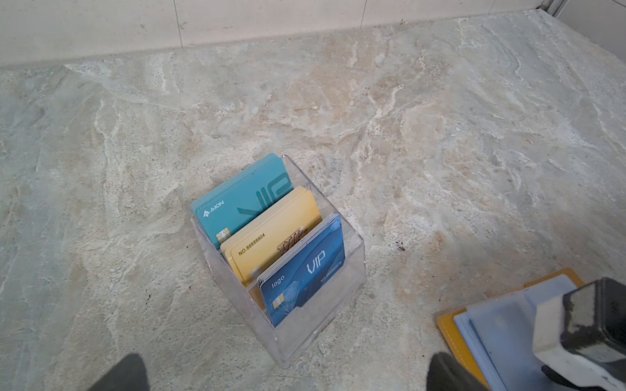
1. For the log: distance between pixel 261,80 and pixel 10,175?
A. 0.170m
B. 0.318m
B
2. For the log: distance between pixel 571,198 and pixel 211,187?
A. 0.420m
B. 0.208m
A
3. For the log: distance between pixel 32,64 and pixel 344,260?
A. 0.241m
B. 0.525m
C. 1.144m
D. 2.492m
B
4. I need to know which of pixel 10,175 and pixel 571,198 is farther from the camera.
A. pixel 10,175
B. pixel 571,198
B
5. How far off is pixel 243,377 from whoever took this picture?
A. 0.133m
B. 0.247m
B
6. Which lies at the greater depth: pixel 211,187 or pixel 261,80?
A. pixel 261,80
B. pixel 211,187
A
